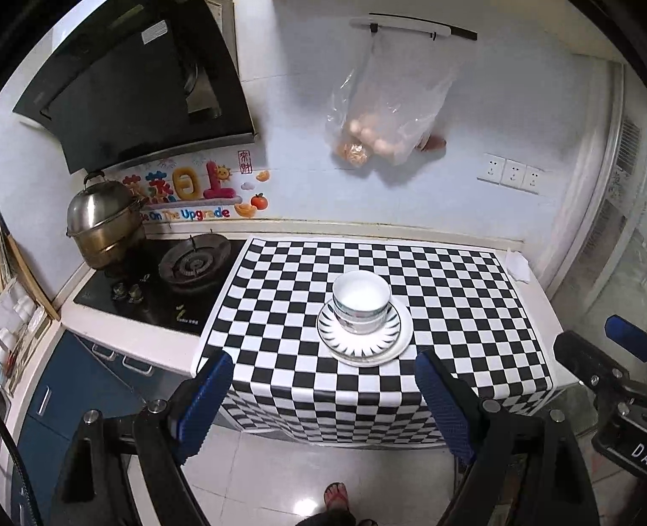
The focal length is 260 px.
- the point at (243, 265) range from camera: 30.6 inches
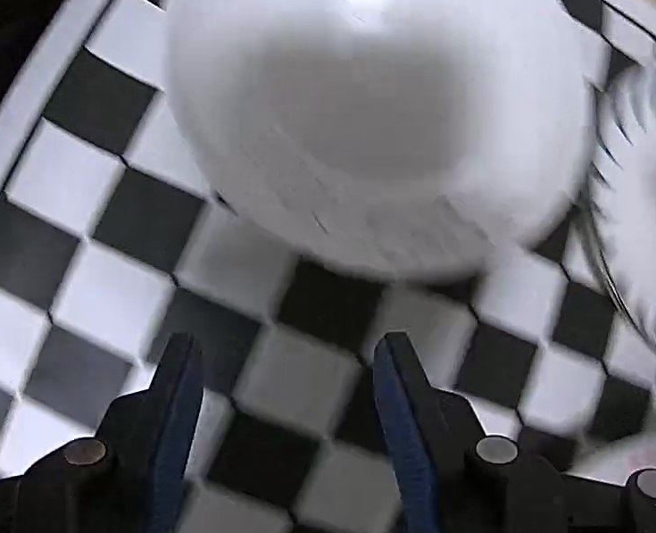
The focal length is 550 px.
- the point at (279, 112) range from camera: 10.6 inches
